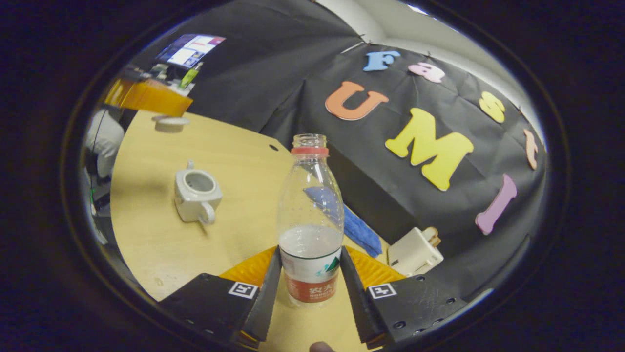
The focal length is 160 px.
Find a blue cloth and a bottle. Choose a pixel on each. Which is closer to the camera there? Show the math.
Blue cloth: pixel (359, 232), depth ≈ 48.7 cm
Bottle: pixel (311, 216), depth ≈ 10.6 cm
Compare the depths: 10.6 < 48.7
Answer: bottle
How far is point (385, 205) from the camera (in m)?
0.62
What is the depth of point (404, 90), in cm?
64.4
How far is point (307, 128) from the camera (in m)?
0.90
